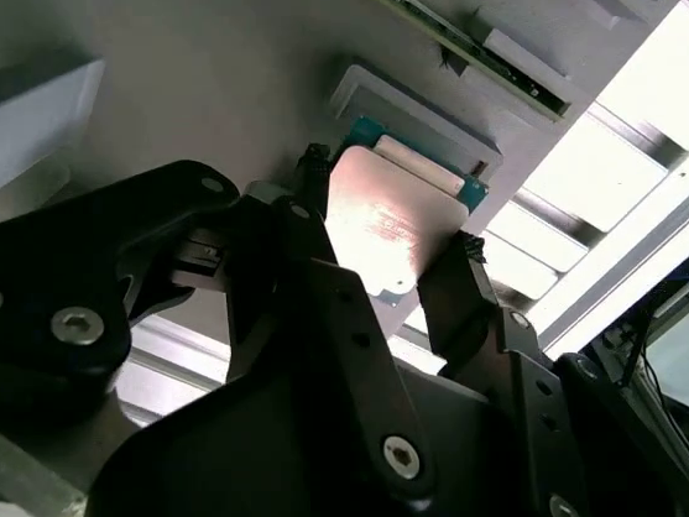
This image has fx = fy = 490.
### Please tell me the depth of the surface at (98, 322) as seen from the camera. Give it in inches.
2.6 inches

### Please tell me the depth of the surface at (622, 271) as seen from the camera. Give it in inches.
8.0 inches

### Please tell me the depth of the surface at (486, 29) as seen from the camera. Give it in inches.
5.5 inches

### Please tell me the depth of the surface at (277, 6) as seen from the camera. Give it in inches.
5.7 inches

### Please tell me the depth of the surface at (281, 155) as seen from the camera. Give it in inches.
6.7 inches

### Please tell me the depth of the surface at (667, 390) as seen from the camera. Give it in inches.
49.4 inches

